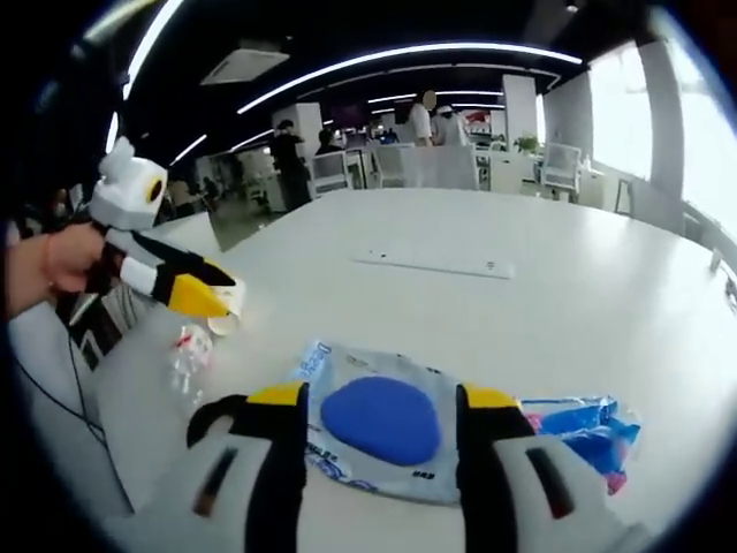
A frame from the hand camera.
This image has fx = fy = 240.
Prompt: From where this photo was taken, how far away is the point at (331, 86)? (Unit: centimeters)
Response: 402.2 cm

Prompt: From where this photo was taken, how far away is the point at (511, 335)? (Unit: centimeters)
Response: 25.5 cm

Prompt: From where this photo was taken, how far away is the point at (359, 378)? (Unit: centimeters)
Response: 22.2 cm

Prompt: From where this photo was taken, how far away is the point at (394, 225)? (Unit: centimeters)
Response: 59.5 cm

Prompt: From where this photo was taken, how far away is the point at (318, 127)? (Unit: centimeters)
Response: 483.2 cm

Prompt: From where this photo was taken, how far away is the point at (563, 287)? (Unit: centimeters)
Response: 30.8 cm

